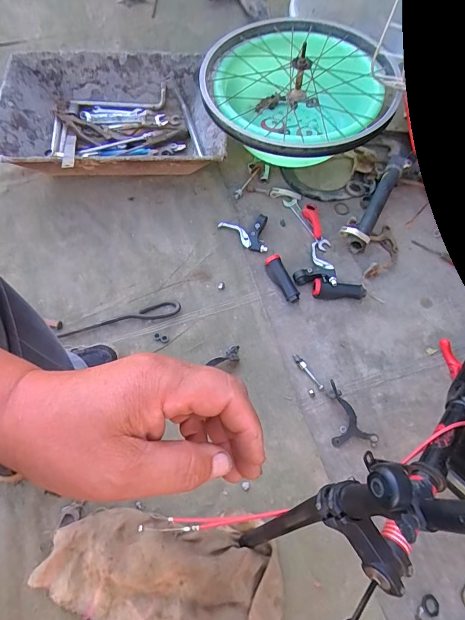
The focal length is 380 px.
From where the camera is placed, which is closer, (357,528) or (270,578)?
(357,528)

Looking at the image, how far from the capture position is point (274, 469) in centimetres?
65.2

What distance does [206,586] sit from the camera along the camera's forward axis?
0.548 metres

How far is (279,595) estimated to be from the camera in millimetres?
560

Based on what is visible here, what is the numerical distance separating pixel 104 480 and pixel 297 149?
656 mm

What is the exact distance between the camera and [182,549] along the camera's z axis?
0.575 meters

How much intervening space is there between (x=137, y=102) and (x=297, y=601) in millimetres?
1039

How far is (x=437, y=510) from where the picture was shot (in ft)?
0.918

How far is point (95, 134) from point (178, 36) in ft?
1.156

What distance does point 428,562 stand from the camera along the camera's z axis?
1.993ft

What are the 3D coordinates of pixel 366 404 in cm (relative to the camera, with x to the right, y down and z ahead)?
(24.4, 17.3, 69.2)

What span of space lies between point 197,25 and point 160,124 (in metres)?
0.300

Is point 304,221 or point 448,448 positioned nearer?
point 448,448

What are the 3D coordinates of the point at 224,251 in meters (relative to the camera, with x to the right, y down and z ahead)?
(-0.016, -0.124, 0.796)

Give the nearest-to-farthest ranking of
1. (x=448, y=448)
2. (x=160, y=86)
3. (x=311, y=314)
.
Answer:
(x=448, y=448) → (x=311, y=314) → (x=160, y=86)

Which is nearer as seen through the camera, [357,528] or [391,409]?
[357,528]

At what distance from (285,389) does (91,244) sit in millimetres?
498

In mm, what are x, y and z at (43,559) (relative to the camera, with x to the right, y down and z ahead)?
(-294, 389, 589)

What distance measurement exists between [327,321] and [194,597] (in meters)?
0.505

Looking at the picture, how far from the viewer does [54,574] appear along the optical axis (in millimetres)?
574

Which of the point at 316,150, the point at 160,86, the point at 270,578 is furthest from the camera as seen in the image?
the point at 160,86

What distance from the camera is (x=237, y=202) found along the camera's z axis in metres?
0.830

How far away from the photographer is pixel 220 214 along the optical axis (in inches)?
32.34
